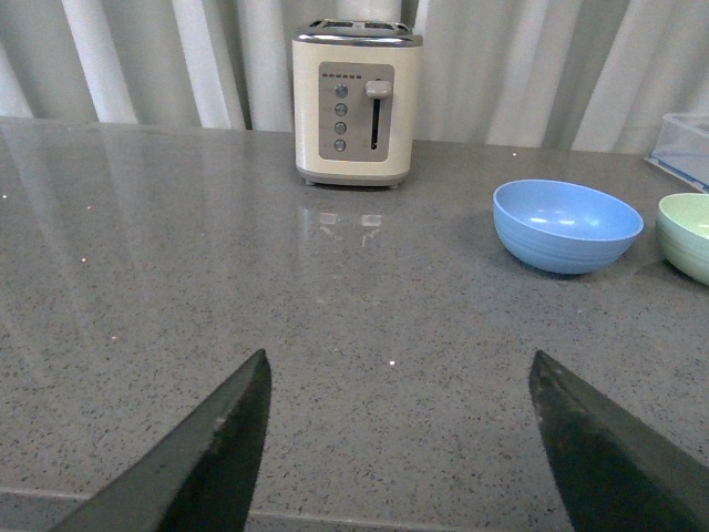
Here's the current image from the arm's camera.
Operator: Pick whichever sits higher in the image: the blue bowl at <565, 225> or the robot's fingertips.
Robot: The blue bowl at <565, 225>
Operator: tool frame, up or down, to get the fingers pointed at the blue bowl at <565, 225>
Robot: Down
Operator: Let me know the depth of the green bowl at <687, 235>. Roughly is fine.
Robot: Around 39 cm
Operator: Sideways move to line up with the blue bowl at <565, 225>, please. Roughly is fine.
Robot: 22 cm to the right
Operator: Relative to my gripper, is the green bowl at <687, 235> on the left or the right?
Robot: Right
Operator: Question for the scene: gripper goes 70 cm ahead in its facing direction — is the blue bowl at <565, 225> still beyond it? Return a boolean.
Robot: False
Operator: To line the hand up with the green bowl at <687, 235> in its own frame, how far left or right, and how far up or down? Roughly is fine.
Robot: 29 cm to the right, 10 cm down
